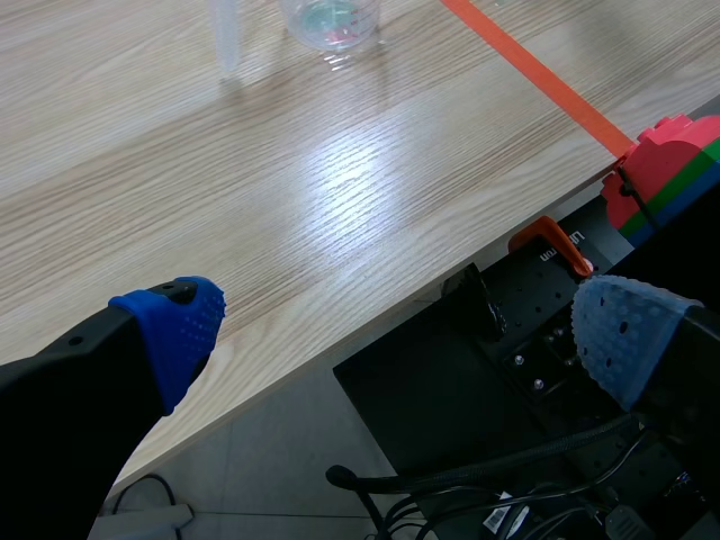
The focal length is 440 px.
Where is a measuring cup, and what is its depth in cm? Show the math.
Location: (329, 25)
Edges: (287, 25), (376, 25)
Size in pixels = 376 - 287 = 89 px
Physical size ~ 6.7 cm
Depth = focal length * physical size / size in pixels = 440 * 6.7 / 89 = 33.1 cm
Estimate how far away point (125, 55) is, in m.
0.336
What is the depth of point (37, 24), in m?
0.350
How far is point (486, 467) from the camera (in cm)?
40.8
